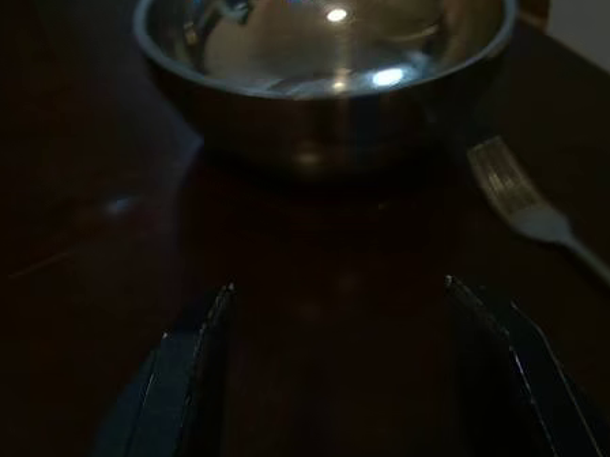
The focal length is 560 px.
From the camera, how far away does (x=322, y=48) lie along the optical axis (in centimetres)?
28.9

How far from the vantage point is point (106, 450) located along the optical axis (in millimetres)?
69

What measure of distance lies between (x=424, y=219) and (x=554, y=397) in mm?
175

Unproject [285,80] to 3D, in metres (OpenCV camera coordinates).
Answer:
(-0.010, -0.075, 0.282)

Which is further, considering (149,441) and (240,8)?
(240,8)

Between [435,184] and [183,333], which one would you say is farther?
[435,184]

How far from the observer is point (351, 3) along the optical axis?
0.29m

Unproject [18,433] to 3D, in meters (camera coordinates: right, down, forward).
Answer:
(-0.097, 0.070, 0.186)

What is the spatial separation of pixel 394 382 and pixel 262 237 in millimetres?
87

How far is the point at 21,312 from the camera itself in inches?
8.70

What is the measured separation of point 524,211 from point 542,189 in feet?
0.06

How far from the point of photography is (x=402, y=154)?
0.23m

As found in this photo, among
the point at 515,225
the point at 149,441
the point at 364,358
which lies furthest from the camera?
the point at 515,225

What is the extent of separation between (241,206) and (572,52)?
229mm

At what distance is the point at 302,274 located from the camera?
0.23 metres

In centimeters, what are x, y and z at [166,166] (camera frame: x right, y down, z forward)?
(-7.0, -3.1, 28.1)

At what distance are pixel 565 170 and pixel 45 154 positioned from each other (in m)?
0.26

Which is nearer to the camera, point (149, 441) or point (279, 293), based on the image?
point (149, 441)

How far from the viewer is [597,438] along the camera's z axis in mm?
70

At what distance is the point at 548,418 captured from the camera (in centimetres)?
7.2

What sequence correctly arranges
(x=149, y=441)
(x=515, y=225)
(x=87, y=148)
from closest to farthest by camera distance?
(x=149, y=441) < (x=515, y=225) < (x=87, y=148)

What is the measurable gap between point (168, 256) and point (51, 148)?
0.363ft

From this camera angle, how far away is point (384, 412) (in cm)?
18.6
